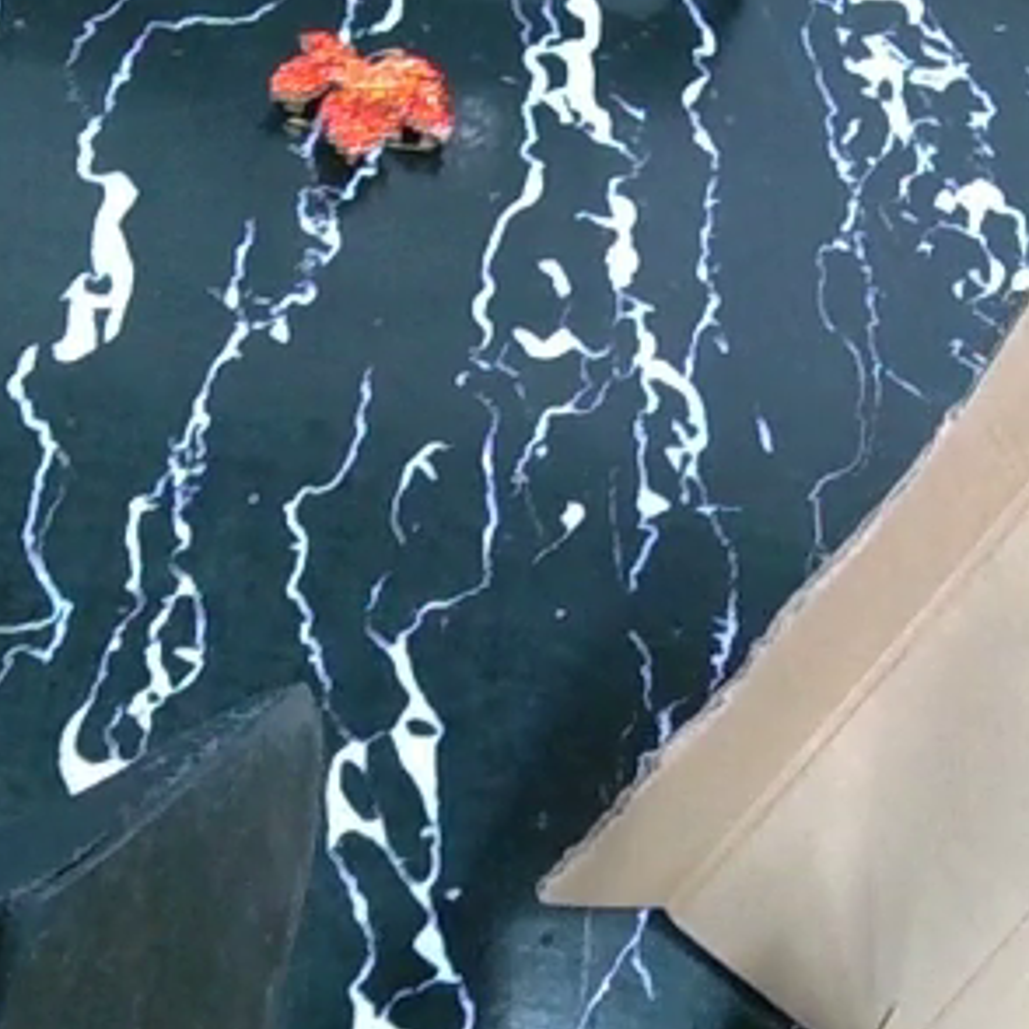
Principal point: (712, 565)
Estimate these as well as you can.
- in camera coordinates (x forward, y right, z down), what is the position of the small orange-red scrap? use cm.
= (35.3, -8.5, -12.1)
